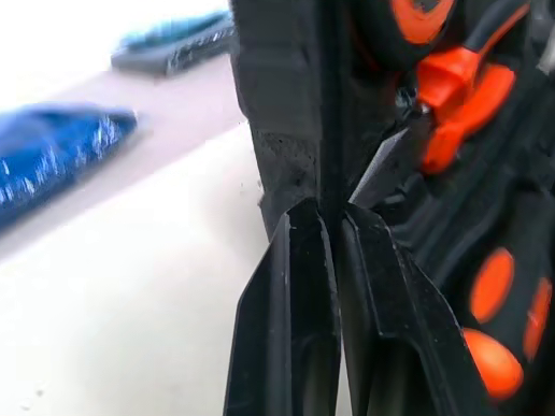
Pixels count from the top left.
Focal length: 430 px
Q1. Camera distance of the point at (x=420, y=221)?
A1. 14.7 centimeters

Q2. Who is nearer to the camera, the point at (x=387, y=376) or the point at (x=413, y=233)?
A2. the point at (x=387, y=376)

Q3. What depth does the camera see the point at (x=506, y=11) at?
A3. 14.9 centimeters

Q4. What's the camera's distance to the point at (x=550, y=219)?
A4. 15.1 centimeters

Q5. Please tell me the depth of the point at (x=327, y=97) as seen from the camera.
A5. 7.9 centimeters

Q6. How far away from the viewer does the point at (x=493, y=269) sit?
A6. 13.5 centimeters

